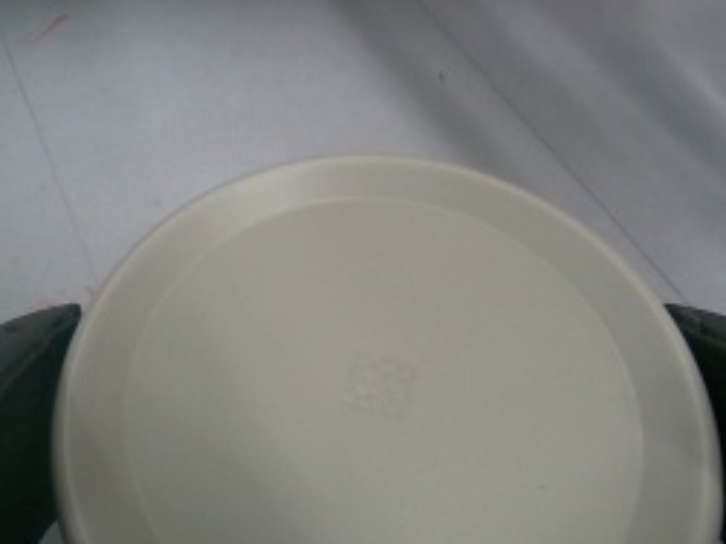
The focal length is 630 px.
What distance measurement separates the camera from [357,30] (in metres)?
0.15

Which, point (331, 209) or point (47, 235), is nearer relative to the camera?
point (331, 209)

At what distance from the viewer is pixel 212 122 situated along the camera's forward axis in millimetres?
128

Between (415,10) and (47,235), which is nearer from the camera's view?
(47,235)

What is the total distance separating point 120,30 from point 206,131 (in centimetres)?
3.7

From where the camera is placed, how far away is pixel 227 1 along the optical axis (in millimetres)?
148

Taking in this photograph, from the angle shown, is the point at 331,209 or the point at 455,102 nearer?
the point at 331,209

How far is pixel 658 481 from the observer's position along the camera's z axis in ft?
0.23

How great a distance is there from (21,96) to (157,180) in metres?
0.04

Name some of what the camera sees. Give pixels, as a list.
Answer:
- cream lid (389,412)

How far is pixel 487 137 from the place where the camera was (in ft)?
0.43

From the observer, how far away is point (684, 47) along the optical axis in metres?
0.15

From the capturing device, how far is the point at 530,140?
132 mm

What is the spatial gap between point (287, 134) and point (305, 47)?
26 mm

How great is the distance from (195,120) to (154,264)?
0.192ft

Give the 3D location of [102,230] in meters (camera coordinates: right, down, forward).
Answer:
(-0.048, -0.008, 0.113)

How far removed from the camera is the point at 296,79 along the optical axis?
13.6 cm

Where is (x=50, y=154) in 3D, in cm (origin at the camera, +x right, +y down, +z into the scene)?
(-6.2, -2.3, 12.0)
